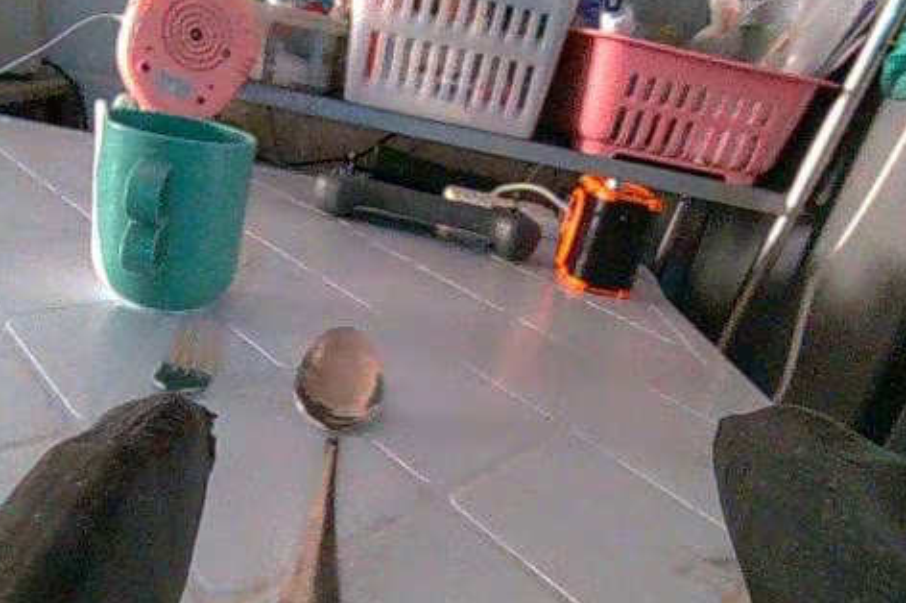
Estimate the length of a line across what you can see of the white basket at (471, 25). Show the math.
Real size ≈ 22.1 cm
Edge pixels: (353, 1), (560, 44)
Size in the image = sqrt((560 - 353)^2 + (44 - 1)^2) = 211 px
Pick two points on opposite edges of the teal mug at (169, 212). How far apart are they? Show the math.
Real size ≈ 7.5 cm
Edge pixels: (94, 202), (243, 223)
Size in the image = sqrt((243 - 94)^2 + (223 - 202)^2) = 150 px
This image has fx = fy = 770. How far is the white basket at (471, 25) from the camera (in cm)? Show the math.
Distance = focal length * real size / size in the image = 770 * 22.1 / 211 = 80.6 cm
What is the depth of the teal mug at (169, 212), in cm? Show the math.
Distance = focal length * real size / size in the image = 770 * 7.5 / 150 = 38.5 cm
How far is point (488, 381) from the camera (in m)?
0.436
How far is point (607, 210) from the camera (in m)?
0.639
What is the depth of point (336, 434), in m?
0.341
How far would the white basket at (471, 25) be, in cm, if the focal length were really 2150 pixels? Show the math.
Distance = focal length * real size / size in the image = 2150 * 22.1 / 211 = 225.2 cm
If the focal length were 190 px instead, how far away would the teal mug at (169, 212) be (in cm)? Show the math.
Distance = focal length * real size / size in the image = 190 * 7.5 / 150 = 9.5 cm
